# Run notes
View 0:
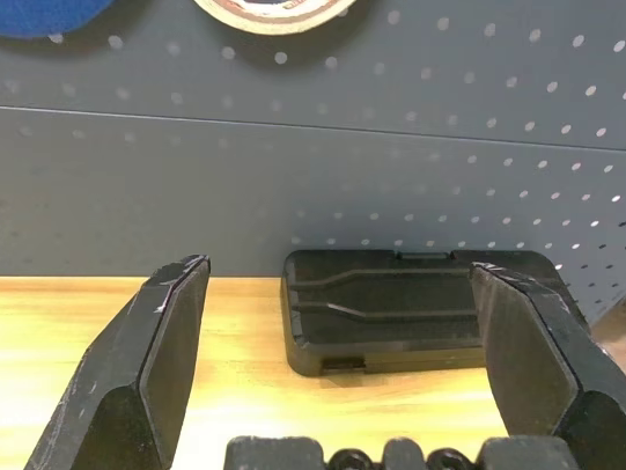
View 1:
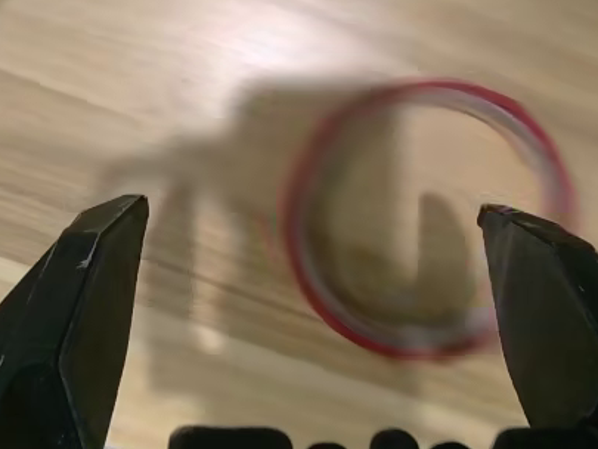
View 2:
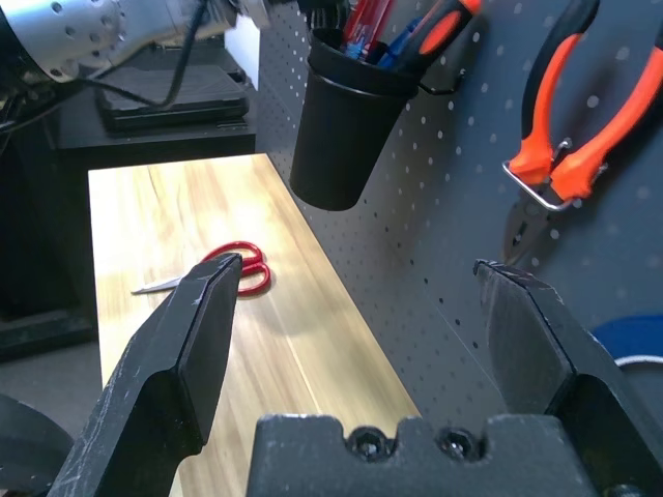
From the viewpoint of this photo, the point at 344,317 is fifty-one centimetres away.
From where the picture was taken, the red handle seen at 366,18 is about twenty-nine centimetres away.
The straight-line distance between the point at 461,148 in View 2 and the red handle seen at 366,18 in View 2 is twelve centimetres.
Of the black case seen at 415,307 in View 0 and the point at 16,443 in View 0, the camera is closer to the point at 16,443 in View 0.
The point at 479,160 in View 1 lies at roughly nineteen centimetres from the camera.
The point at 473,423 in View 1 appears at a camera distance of twenty-one centimetres.
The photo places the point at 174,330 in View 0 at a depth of ten centimetres.
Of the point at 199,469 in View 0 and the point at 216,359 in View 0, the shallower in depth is the point at 199,469 in View 0.
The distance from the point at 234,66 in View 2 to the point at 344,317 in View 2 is one hundred seven centimetres.
